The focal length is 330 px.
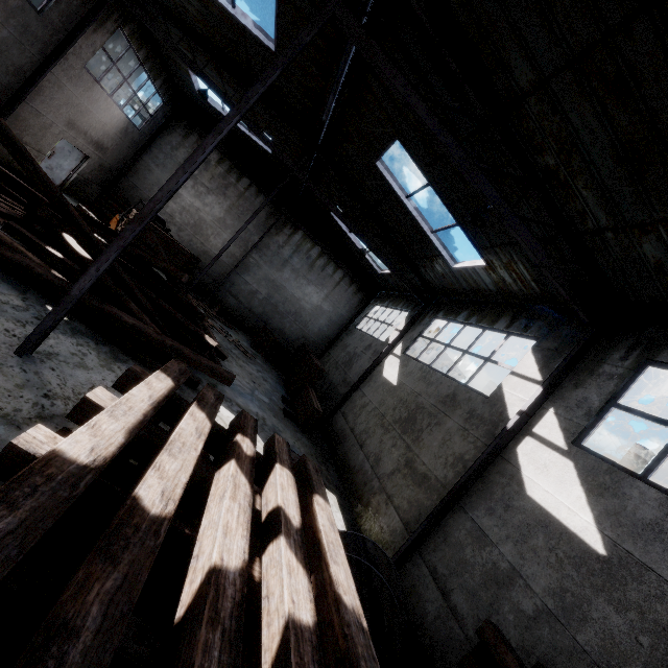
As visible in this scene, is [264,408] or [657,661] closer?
[657,661]

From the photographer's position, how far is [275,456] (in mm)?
3566

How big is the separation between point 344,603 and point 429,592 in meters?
5.22

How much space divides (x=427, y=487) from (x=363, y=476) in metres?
2.67

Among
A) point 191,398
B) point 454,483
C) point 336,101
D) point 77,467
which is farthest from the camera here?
point 336,101

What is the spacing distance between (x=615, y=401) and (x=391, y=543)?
5479mm

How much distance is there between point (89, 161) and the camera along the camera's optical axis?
638 inches

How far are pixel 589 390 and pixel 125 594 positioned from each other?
7.83 m

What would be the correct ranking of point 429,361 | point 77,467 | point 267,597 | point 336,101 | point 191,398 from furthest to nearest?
point 429,361 > point 336,101 > point 191,398 > point 267,597 > point 77,467

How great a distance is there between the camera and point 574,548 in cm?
505

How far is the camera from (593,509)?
520cm

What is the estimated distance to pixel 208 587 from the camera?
1671mm

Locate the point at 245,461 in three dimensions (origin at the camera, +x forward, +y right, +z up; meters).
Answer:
(2.98, -0.79, -1.14)

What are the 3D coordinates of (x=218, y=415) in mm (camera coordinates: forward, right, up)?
(8422, -2908, -2066)

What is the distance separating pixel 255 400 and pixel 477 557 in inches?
308

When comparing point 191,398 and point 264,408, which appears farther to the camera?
point 264,408

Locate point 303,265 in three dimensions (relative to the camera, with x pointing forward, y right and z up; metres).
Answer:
(21.62, -1.99, 4.43)

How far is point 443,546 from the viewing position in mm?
6695

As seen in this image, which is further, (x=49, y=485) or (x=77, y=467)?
(x=77, y=467)

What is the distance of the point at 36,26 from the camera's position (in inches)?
398

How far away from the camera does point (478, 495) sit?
270 inches

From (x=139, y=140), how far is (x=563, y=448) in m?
22.9

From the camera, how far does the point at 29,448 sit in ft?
6.07
